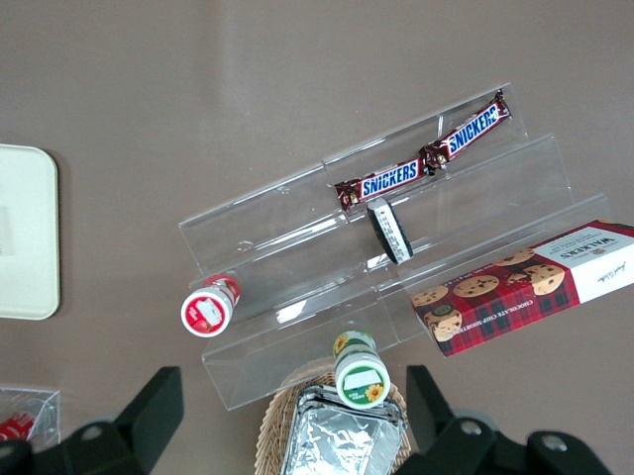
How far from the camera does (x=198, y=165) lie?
563 mm

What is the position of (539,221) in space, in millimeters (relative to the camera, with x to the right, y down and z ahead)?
(309, -19, 564)

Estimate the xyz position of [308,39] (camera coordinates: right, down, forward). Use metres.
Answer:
(-0.020, -0.270, 0.544)

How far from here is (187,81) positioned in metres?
0.55

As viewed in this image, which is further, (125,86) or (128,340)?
(128,340)

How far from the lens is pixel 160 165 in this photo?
0.56 m

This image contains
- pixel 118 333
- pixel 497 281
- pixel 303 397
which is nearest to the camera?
pixel 497 281

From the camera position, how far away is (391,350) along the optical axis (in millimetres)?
616

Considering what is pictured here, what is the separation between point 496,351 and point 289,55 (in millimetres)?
538

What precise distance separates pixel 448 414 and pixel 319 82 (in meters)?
0.52

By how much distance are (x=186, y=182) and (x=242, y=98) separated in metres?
0.14

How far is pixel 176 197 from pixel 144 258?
0.10 m

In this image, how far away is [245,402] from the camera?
0.46 metres

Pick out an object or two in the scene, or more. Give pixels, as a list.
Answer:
- clear acrylic stand (396, 247)

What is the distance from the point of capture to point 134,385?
23.94 inches

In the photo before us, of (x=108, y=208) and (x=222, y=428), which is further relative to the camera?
(x=222, y=428)

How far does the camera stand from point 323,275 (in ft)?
1.93

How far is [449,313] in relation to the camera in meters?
0.37
